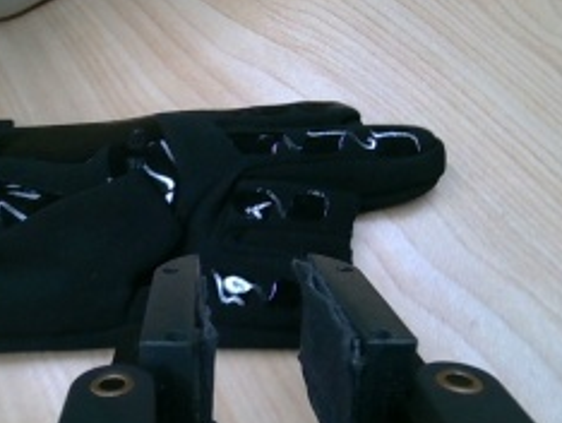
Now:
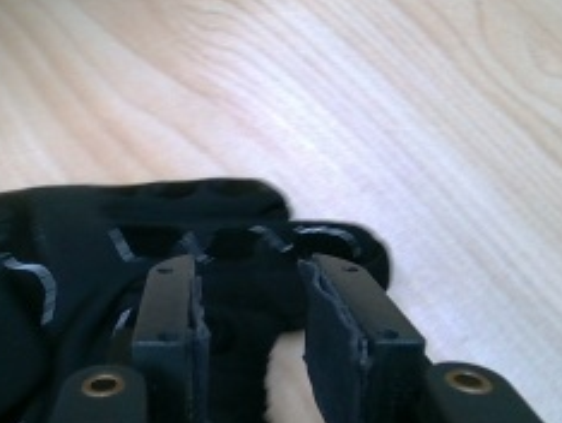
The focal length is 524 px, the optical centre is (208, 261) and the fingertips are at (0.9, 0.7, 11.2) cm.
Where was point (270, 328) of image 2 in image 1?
[351, 206]
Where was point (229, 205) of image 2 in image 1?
[316, 118]
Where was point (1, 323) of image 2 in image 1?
[143, 204]
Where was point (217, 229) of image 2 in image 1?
[308, 134]
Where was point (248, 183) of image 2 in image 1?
[329, 105]
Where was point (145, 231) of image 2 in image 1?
[252, 137]
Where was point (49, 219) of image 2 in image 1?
[175, 132]
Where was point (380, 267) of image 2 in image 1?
[438, 155]
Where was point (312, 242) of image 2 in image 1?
[383, 140]
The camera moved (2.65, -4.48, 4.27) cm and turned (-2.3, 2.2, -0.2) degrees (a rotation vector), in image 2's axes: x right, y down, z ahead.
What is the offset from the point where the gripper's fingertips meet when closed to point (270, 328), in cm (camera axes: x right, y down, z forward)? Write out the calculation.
Match in image 1: (351, 206)
Lens distortion: small
Without the rotation = (351, 206) rotated by (2.3, -2.2, 0.2) degrees = (330, 186)
Parallax in y = 186 - 328 = -142 px
Pixels from centre = 186 - 261 = -75 px
Depth = (focal length * move down - pixels from centre * move ahead) / parallax = (524 * (-4.48) - (-75) * 4.27) / (-142) = (-2347.52 - (-320.25)) / (-142) = -2027.27 / (-142) = 14.3 cm
Right of the camera = (x - centre x) * depth / focal length = (270 - 208) * 14.3 / 524 = 1.7 cm
Down from the camera = (y - centre y) * depth / focal length = (328 - 261) * 14.3 / 524 = 1.8 cm
Offset = (right, down, depth) - fingertips = (1.7, 1.8, 14.3) - (0.9, 0.7, 11.2) = (0.8, 1.1, 3.1) cm
Between the fingers? no
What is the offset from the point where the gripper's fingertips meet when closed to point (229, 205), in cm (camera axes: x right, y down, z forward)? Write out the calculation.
Match in image 1: (316, 118)
Lens distortion: small
Without the rotation = (316, 118) rotated by (2.3, -2.2, 0.2) degrees = (297, 97)
Parallax in y = 97 - 205 = -108 px
Pixels from centre = 97 - 261 = -164 px
Depth = (focal length * move down - pixels from centre * move ahead) / parallax = (524 * (-4.48) - (-164) * 4.27) / (-108) = (-2347.52 - (-700.28)) / (-108) = -1647.24 / (-108) = 15.3 cm
Right of the camera = (x - centre x) * depth / focal length = (229 - 208) * 15.3 / 524 = 0.6 cm
Down from the camera = (y - centre y) * depth / focal length = (205 - 261) * 15.3 / 524 = -1.6 cm
Offset = (right, down, depth) - fingertips = (0.6, -1.6, 15.3) - (0.9, 0.7, 11.2) = (-0.3, -2.3, 4.1) cm
Between the fingers? no
